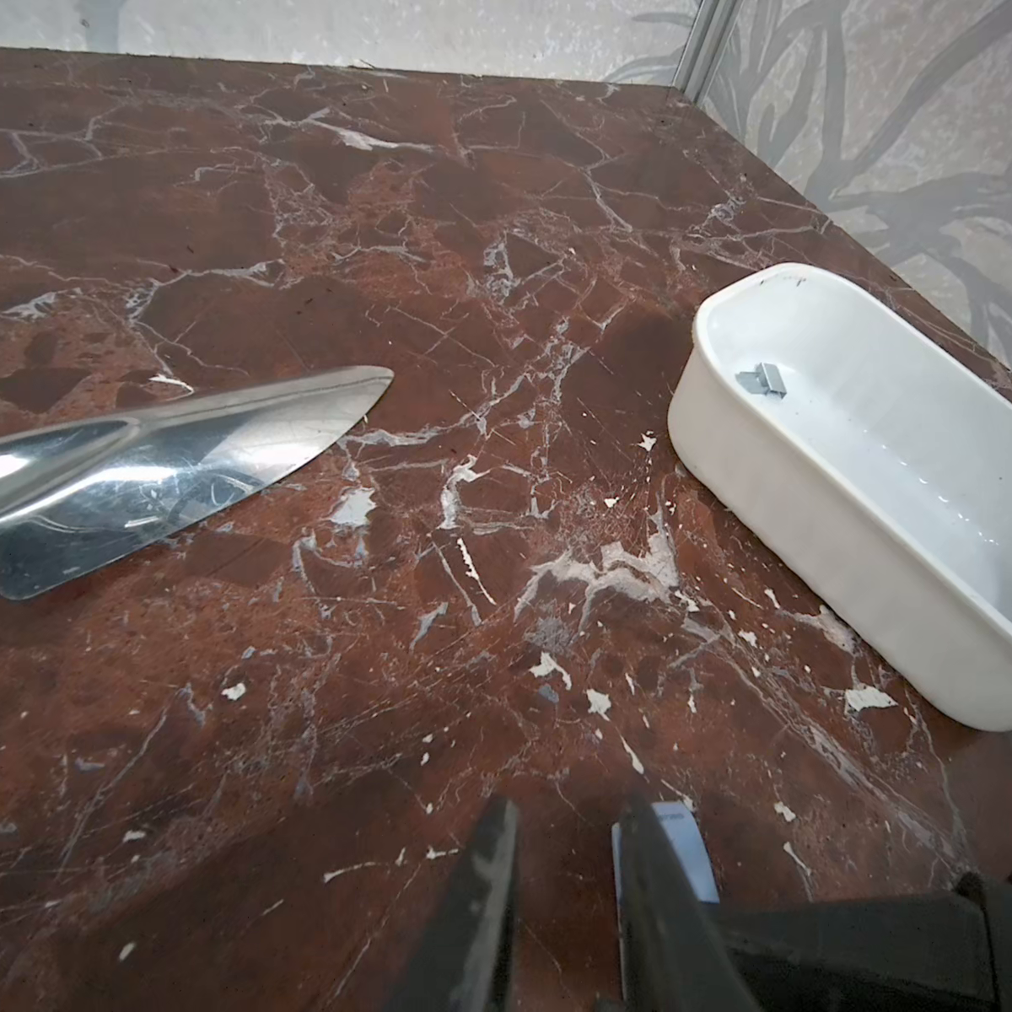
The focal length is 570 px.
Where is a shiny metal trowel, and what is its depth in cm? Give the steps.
Position in the image: (78, 493)
Edge pixels: (60, 425), (95, 568)
Apparent span = sqrt((95 - 60)**2 + (568 - 425)**2) = 147 px
Physical span ~ 4.8 cm
Depth = focal length * physical span / apparent span = 570 * 4.8 / 147 = 18.6 cm
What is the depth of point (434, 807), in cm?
18.6
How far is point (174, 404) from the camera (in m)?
0.22
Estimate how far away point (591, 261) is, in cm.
40.3
